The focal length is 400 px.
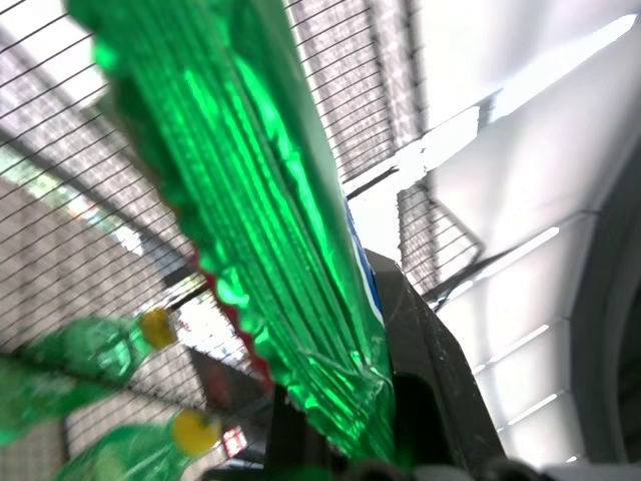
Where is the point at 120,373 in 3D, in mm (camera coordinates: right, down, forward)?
(-146, 96, 286)

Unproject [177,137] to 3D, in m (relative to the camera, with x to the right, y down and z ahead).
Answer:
(-0.017, -0.013, 0.047)

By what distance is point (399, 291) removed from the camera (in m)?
0.075

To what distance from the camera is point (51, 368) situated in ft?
0.891

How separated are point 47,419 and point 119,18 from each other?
1.046 feet

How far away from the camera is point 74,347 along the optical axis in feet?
0.920

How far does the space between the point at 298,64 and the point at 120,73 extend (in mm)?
22

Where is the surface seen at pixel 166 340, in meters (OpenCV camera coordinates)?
(-0.120, 0.077, 0.306)

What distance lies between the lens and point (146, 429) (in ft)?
0.863

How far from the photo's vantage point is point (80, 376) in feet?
0.899

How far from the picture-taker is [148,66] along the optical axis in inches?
1.71

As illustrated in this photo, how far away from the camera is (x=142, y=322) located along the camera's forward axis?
0.303 m

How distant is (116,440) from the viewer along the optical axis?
0.853ft

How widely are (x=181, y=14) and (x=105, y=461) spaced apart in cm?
29.4

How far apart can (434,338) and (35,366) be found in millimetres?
307

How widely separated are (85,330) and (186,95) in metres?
0.305

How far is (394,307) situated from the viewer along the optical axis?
0.234 ft
